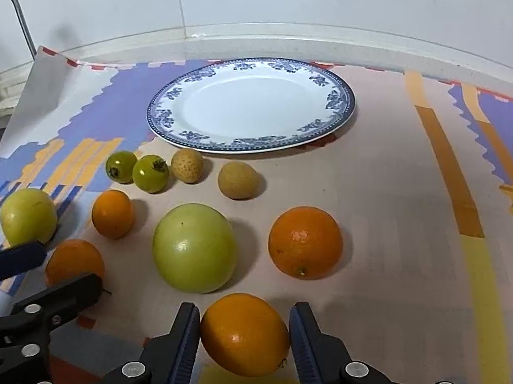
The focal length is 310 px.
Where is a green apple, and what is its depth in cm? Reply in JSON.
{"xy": [193, 238], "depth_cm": 15.5}
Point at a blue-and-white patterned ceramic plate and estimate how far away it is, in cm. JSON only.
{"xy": [260, 103], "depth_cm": 31.3}
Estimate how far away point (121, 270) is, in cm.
19.2
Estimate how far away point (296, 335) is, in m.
0.099
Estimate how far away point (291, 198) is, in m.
0.221
